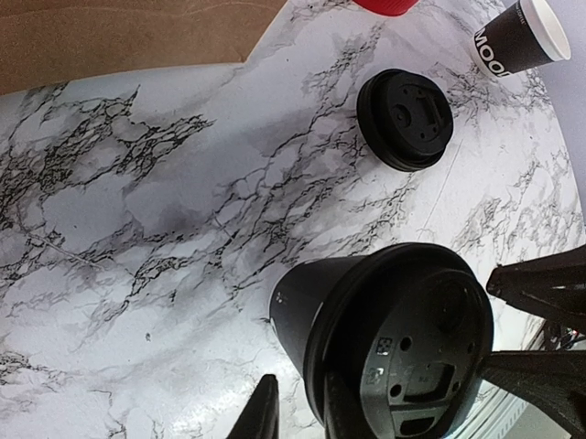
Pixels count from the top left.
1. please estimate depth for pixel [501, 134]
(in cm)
30.9
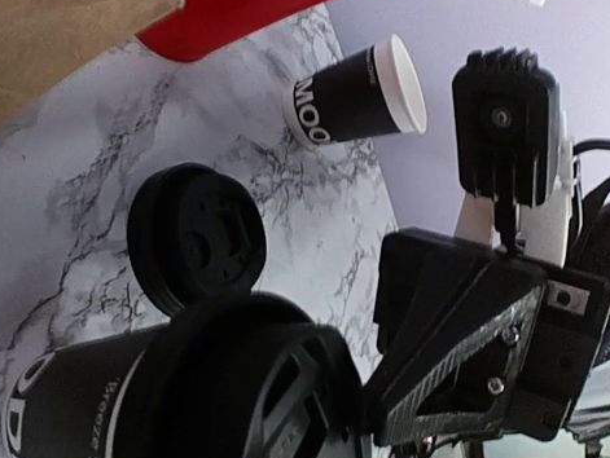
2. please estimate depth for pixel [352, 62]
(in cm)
34.6
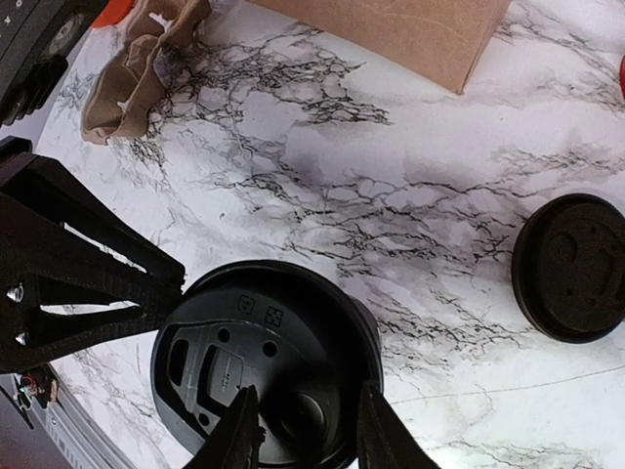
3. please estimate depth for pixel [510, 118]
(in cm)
19.0
